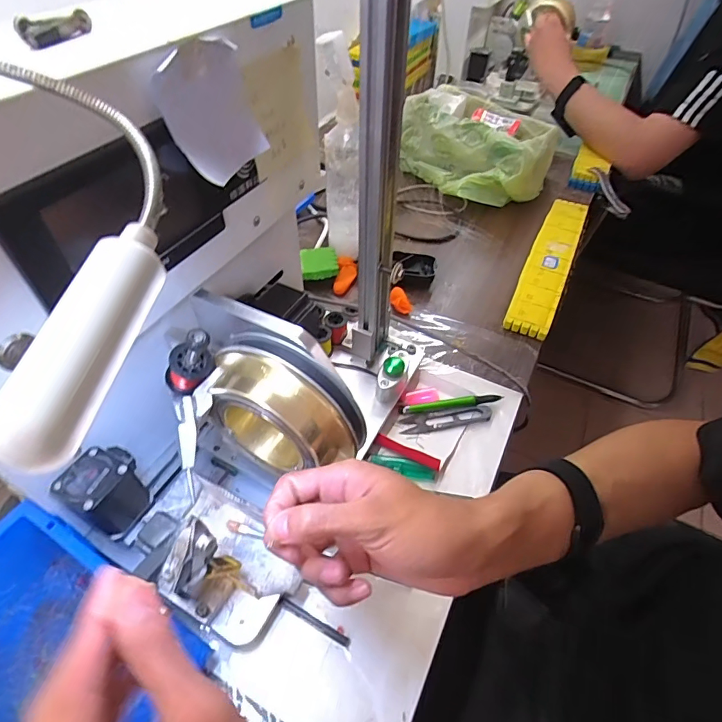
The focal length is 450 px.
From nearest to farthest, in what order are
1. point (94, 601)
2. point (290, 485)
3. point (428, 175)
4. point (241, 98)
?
1. point (94, 601)
2. point (290, 485)
3. point (241, 98)
4. point (428, 175)

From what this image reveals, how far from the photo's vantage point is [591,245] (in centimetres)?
95.6

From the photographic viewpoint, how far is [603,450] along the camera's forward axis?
330 millimetres

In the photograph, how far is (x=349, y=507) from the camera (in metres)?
0.238

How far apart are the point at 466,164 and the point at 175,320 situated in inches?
22.31

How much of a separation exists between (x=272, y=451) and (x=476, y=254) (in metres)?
0.482

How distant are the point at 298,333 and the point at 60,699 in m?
0.201

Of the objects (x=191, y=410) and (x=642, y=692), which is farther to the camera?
(x=642, y=692)

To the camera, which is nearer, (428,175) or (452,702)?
(452,702)

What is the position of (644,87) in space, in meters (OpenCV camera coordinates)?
(0.683, -0.660, 1.080)

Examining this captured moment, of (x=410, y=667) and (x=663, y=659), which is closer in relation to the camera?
(x=410, y=667)

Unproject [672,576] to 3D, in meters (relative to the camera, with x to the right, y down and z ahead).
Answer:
(0.280, 0.194, 0.403)

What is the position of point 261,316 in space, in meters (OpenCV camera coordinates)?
(-0.066, -0.029, 0.297)

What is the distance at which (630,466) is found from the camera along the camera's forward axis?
0.319 m

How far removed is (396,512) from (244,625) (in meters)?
0.194

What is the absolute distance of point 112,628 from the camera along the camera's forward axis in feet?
0.587

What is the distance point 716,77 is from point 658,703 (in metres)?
0.821

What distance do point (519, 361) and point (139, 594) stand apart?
46.4cm

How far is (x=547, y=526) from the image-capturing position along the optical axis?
10.77 inches

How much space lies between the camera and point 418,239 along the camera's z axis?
699 millimetres

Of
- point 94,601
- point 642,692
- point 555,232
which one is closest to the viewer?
point 94,601

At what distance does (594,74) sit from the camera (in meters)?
0.992

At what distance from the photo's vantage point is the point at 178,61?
25.6cm
